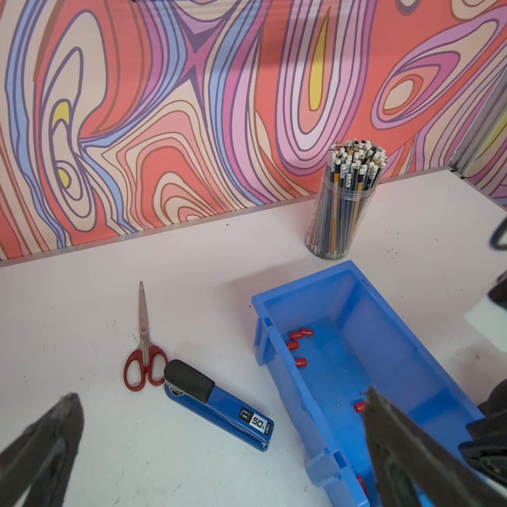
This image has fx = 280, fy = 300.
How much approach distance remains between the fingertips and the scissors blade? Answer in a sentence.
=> In the gripper's forward direction, the gap from the tips to the scissors blade measures 324 mm.
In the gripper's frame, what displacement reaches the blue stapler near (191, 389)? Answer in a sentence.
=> In the tool frame, the offset from the fingertips to the blue stapler near (191, 389) is 34 mm to the left, 206 mm down and 170 mm forward.
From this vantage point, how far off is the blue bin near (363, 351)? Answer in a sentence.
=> The image puts the blue bin at a depth of 404 mm.
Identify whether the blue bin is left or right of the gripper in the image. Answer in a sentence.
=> With the gripper as reference, the blue bin sits to the right.
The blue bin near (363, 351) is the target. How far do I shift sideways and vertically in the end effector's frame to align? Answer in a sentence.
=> To line the gripper up with the blue bin near (363, 351) in its own frame, it should move 205 mm to the right and 215 mm down.
